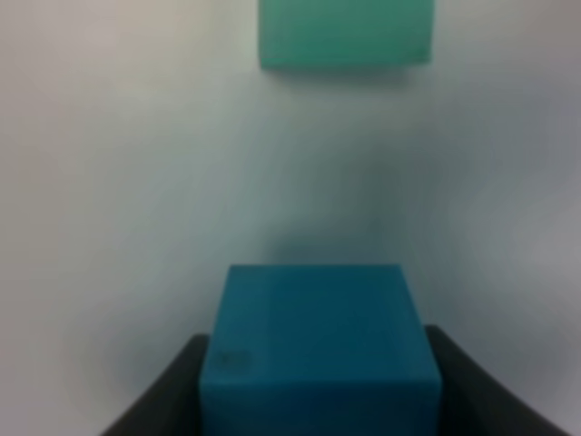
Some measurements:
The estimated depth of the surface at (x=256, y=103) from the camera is 17 cm.
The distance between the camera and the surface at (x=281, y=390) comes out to 11 cm.
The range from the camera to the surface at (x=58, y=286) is 18 cm.
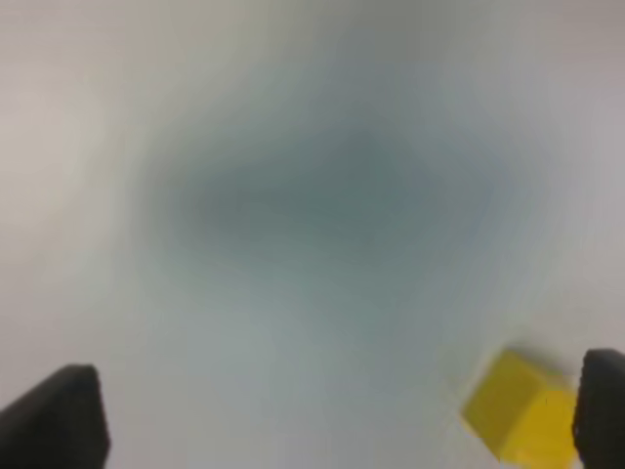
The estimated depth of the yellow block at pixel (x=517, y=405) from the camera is 28 cm.
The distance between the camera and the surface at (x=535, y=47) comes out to 26 cm.
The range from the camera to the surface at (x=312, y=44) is 24 cm.
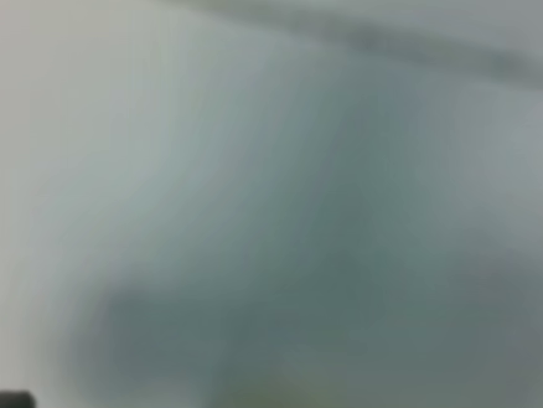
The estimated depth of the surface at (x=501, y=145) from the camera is 21 cm.
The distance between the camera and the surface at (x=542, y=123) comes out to 21 cm.
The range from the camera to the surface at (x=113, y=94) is 20 cm.
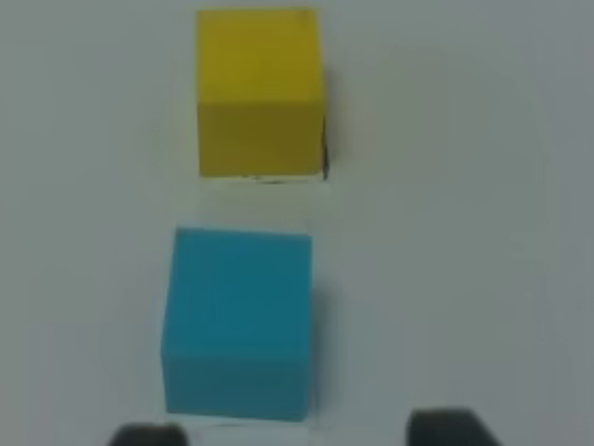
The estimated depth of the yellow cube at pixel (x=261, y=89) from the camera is 42 cm.
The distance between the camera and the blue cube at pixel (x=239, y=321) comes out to 37 cm.
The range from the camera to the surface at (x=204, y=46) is 43 cm.
